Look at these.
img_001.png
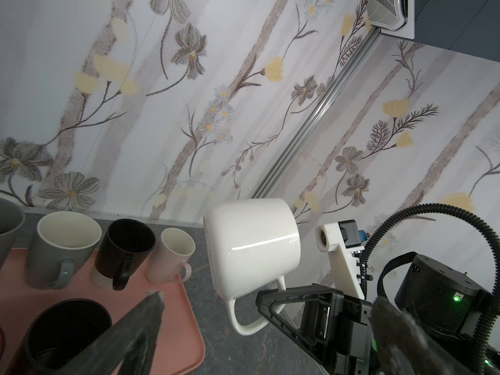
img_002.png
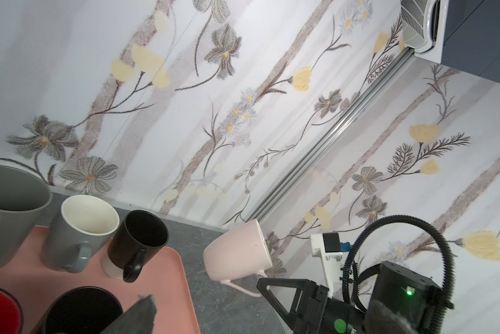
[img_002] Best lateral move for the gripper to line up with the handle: left.
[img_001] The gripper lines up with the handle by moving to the left.
